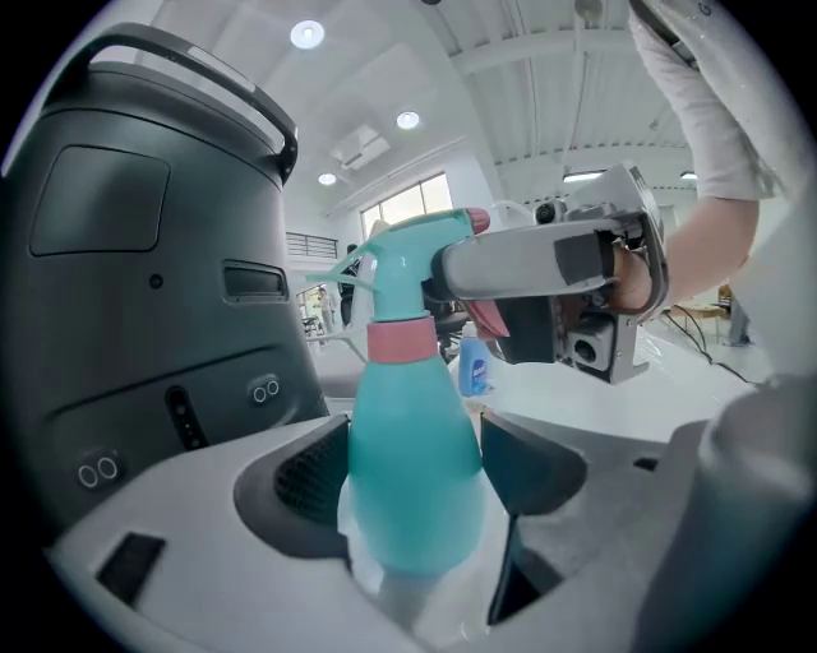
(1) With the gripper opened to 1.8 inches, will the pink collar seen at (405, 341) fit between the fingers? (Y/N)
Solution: Y
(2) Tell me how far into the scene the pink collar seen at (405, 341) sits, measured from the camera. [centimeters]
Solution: Somewhere near 9.6 centimeters.
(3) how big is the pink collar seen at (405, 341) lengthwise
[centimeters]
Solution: Roughly 3.6 centimeters at its longest.
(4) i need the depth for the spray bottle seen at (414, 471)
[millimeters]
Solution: Maybe 83 millimeters.
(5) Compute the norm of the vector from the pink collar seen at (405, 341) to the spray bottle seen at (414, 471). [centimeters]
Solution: That's roughly 6.7 centimeters.
